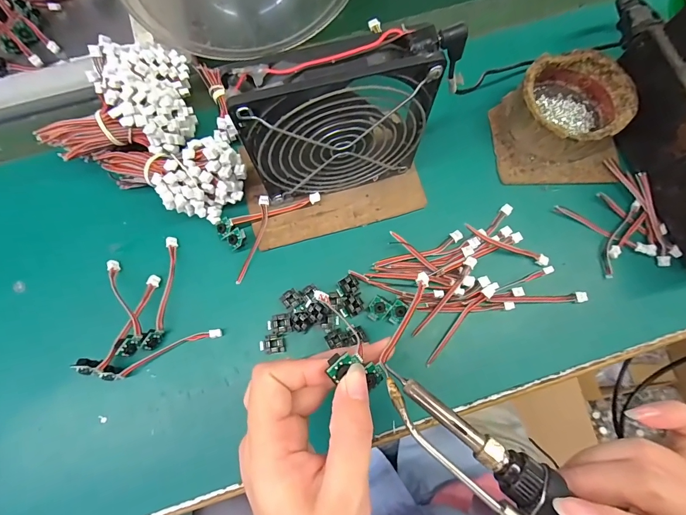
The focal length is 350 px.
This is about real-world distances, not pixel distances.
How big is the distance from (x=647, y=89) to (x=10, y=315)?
517 millimetres

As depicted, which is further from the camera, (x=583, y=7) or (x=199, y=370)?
(x=583, y=7)

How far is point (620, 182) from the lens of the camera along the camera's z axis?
29.2 cm

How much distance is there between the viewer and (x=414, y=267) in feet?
0.91

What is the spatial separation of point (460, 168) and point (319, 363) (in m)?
0.23

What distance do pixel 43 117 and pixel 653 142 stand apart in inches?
20.50

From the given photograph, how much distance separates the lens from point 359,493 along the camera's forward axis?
0.499 feet

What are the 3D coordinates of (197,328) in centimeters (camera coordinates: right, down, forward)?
(-11.2, 5.5, 27.0)

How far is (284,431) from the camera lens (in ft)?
0.51

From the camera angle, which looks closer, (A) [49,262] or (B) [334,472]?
(B) [334,472]

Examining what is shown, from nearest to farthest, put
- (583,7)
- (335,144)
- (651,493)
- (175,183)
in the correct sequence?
(651,493)
(335,144)
(175,183)
(583,7)

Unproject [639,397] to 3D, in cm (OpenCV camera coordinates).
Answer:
(74.4, 35.2, 87.7)

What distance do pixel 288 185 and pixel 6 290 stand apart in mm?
238

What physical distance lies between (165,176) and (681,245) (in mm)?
399

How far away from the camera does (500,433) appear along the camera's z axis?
41.8 cm

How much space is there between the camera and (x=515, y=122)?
0.996ft

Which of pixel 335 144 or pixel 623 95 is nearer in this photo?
pixel 335 144

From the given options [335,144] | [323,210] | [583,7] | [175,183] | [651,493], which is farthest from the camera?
[583,7]

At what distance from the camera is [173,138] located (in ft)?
0.91

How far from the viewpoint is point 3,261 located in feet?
0.92

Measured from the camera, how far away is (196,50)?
0.997 feet

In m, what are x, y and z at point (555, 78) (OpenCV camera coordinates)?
(0.190, -0.161, 0.313)

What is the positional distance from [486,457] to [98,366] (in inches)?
9.74
